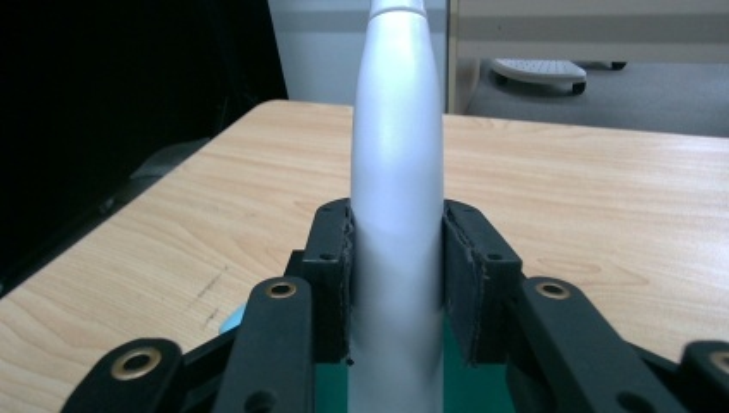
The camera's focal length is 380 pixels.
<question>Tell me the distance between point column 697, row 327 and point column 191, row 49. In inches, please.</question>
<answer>57 inches.</answer>
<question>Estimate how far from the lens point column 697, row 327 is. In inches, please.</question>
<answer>8 inches.</answer>
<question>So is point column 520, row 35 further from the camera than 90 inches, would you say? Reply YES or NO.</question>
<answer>NO.</answer>
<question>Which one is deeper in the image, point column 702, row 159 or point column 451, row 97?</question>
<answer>Point column 451, row 97.</answer>
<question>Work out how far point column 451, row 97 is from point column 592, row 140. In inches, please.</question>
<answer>43 inches.</answer>
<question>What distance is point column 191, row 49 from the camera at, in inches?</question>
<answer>50 inches.</answer>
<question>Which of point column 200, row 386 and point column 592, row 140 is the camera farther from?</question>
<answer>Point column 592, row 140.</answer>
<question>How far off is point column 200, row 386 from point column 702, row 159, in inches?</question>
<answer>16 inches.</answer>
